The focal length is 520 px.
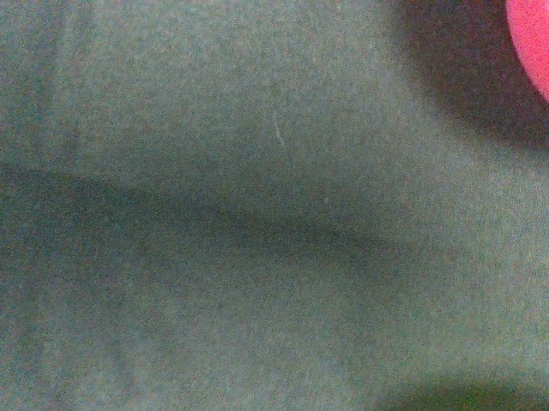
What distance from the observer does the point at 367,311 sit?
17.4 cm

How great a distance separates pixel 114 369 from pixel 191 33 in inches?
4.54

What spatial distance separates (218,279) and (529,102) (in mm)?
118

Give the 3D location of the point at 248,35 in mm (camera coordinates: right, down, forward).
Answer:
(-9, -57, 174)

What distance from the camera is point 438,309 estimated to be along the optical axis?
0.569 ft

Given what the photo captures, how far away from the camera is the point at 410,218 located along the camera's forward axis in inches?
6.82

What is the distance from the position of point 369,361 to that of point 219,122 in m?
0.094

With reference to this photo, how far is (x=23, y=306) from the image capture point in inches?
6.98

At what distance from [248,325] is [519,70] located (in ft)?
0.402

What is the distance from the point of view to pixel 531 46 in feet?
0.536

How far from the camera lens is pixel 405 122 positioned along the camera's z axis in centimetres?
17.3

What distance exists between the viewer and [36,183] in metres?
0.177

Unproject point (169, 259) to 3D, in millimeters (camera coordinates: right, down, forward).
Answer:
(-36, 18, 176)

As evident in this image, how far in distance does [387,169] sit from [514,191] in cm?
4.2

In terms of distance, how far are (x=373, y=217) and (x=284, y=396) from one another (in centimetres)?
6.7

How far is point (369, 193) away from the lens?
0.174 meters

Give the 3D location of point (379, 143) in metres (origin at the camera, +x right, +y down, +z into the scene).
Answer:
(0.035, -0.021, 0.173)

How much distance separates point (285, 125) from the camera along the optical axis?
17.4 cm
